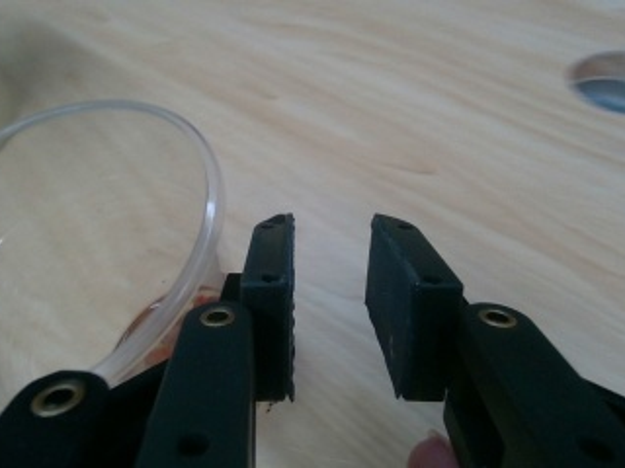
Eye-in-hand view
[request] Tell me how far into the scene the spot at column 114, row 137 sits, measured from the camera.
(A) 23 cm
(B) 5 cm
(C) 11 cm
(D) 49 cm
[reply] A
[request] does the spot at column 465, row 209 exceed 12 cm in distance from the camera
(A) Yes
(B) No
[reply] A
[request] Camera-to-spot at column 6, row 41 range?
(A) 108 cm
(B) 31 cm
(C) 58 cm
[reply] B
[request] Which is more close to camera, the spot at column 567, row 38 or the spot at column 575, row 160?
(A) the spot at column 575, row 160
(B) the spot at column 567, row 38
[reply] A
